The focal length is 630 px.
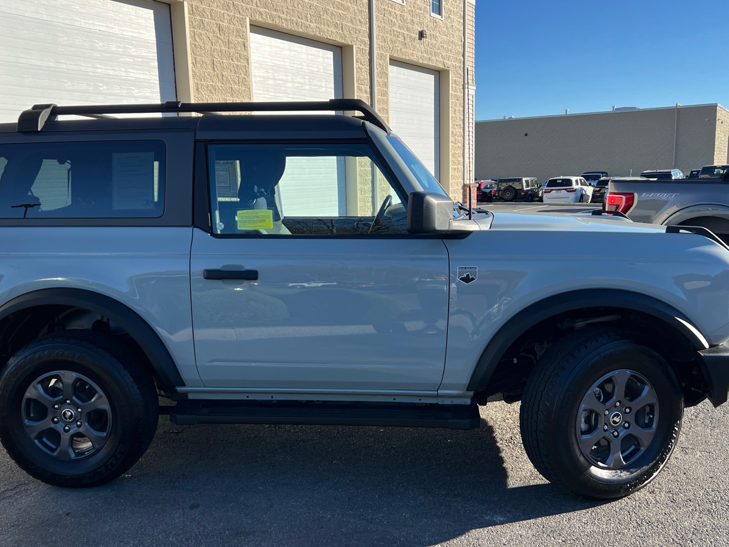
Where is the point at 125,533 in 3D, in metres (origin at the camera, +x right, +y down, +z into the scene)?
(-1.17, 1.27, 3.02)

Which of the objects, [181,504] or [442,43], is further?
[442,43]

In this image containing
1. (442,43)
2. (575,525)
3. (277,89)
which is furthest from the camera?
(442,43)

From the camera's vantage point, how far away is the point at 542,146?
2232 inches

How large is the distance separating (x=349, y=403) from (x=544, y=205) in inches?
1221

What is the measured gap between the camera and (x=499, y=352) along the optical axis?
325cm

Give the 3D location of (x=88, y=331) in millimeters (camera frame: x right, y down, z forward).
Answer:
(-1559, 327, 3514)

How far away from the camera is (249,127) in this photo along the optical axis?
3.43 meters

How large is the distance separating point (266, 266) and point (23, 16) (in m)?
7.78

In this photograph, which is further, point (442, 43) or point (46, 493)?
point (442, 43)

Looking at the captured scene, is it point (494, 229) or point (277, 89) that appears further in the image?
point (277, 89)

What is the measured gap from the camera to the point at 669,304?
3.25 meters

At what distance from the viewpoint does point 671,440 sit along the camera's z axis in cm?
334

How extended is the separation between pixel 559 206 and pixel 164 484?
30959mm

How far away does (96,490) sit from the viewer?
346 cm

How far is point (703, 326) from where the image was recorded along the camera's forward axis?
327 cm

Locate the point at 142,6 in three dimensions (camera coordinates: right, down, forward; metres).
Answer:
(-3.58, -4.30, 10.23)

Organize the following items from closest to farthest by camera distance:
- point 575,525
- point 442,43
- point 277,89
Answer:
point 575,525 → point 277,89 → point 442,43

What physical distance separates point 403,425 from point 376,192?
124 cm

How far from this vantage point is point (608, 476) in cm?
329

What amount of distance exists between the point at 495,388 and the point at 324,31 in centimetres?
1168

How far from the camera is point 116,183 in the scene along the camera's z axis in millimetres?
3426

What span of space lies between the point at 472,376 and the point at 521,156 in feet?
187
